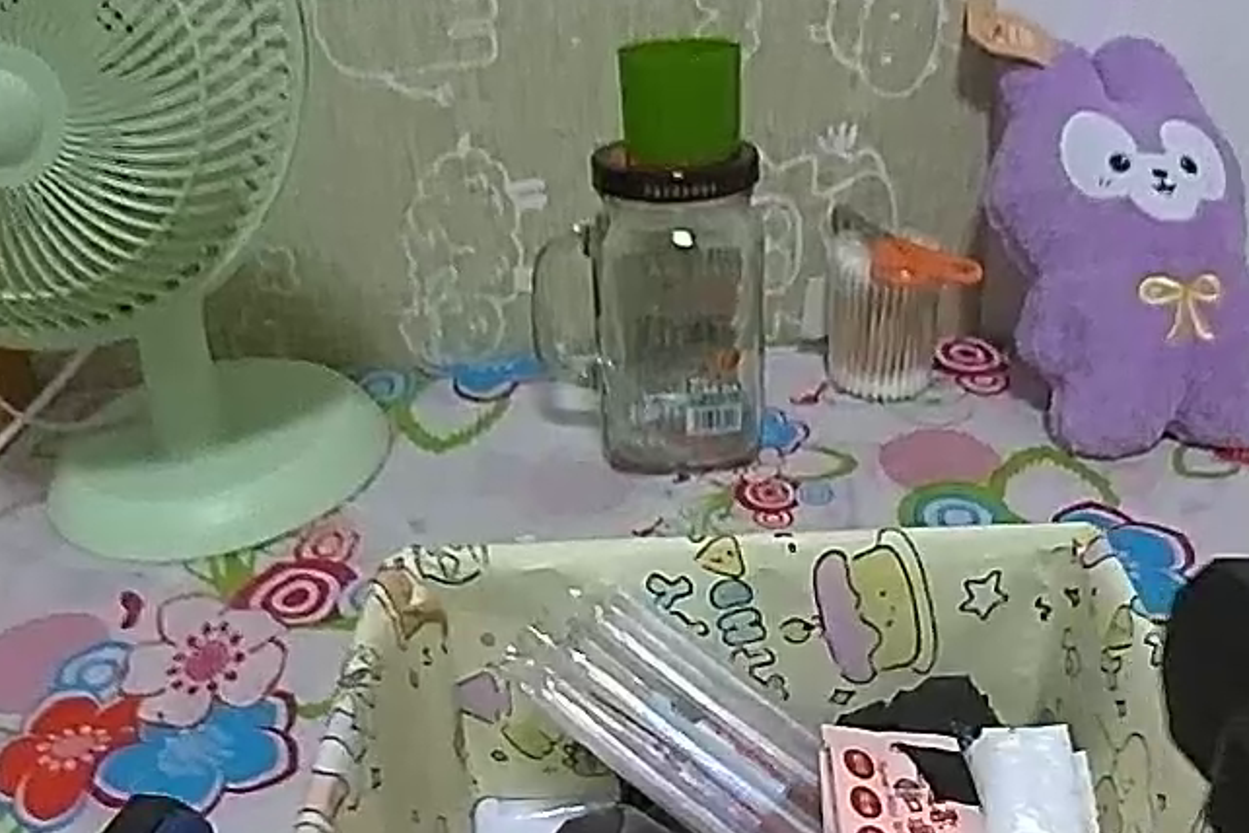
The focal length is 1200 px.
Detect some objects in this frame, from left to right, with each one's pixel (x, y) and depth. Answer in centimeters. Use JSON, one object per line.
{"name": "glass mason jar mug", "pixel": [652, 304], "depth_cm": 50.0}
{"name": "cotton swab container", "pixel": [893, 296], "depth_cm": 57.1}

